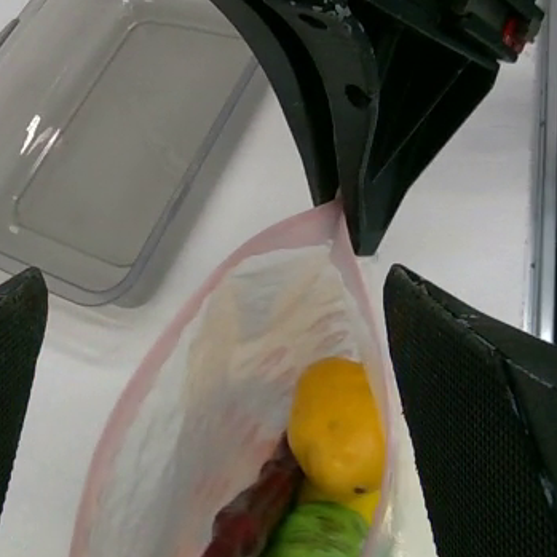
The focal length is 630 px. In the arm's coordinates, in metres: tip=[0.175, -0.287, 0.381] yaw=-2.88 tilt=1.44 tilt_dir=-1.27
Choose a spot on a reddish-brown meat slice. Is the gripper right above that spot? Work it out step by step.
Reddish-brown meat slice: pixel (256, 516)
Going straight down, the gripper lands at: (346, 459)
Offset right in the image: about -0.044 m
Offset up in the image: about -0.031 m
Image right, in the arm's axes = (cos(yaw), sin(yaw)) = (cos(-2.88), sin(-2.88)) = (-0.966, -0.259)
Image up, in the arm's axes = (-sin(yaw), cos(yaw)) = (0.259, -0.966)
Move = offset right * image right + offset up * image up = -0.044 * (-0.966, -0.259) + (-0.031) * (0.259, -0.966) = (0.034, 0.041) m
Target = tip + move = (0.175, -0.287) + (0.034, 0.041) = (0.209, -0.246) m
Length of the move = sqrt(0.034^2 + 0.041^2) = 0.053 m
Lined up (within 0.02 m)? 0.053 >= 0.02, so no
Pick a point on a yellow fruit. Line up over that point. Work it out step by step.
Yellow fruit: pixel (340, 425)
Going straight down, the gripper lands at: (346, 459)
Offset right in the image: about -0.002 m
Offset up in the image: about 0.018 m
Image right, in the arm's axes = (cos(yaw), sin(yaw)) = (cos(-2.88), sin(-2.88)) = (-0.966, -0.259)
Image up, in the arm's axes = (-sin(yaw), cos(yaw)) = (0.259, -0.966)
Move = offset right * image right + offset up * image up = -0.002 * (-0.966, -0.259) + 0.018 * (0.259, -0.966) = (0.007, -0.017) m
Target = tip + move = (0.175, -0.287) + (0.007, -0.017) = (0.182, -0.304) m
Length of the move = sqrt(0.007^2 + (-0.017)^2) = 0.018 m
Lined up to begin with (within 0.02 m)? 0.018 < 0.02, so yes
